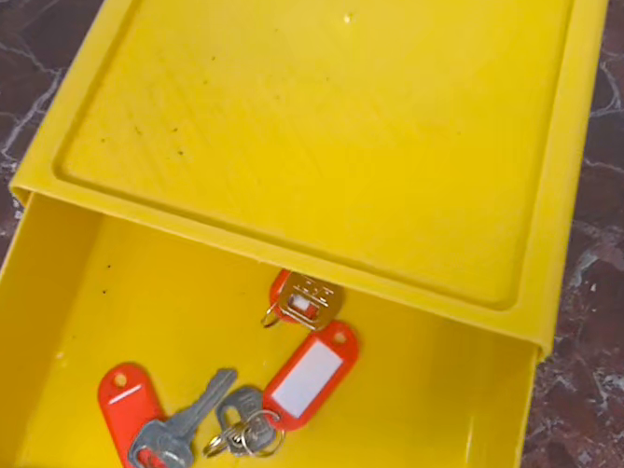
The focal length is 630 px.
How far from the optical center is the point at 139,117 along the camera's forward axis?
0.762 ft

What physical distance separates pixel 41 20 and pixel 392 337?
1.430ft

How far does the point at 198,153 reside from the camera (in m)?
0.226

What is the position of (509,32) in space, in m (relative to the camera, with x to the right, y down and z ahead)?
(0.074, -0.070, 0.247)

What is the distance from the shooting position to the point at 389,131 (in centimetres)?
23.0

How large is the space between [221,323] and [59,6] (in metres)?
0.396

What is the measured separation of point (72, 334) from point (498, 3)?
0.707 feet

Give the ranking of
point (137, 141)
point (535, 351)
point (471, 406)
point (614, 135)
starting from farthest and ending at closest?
point (614, 135) → point (471, 406) → point (137, 141) → point (535, 351)

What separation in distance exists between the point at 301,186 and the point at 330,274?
3.4cm

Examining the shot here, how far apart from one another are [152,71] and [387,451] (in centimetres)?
16.5

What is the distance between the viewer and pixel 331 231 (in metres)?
0.212

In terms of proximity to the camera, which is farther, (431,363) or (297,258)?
(431,363)

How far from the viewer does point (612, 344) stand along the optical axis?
1.402ft

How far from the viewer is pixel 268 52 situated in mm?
244

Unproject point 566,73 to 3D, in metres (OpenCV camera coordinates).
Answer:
(0.091, -0.053, 0.235)

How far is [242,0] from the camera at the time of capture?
254 millimetres

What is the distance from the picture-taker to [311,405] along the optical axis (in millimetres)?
252

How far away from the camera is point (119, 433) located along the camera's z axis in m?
0.250

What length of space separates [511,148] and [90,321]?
0.184 m

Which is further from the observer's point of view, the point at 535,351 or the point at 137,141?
the point at 137,141

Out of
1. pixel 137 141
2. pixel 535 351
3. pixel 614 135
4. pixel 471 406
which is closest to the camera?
pixel 535 351

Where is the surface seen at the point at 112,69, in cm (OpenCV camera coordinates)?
(-7.5, -5.7, 24.1)
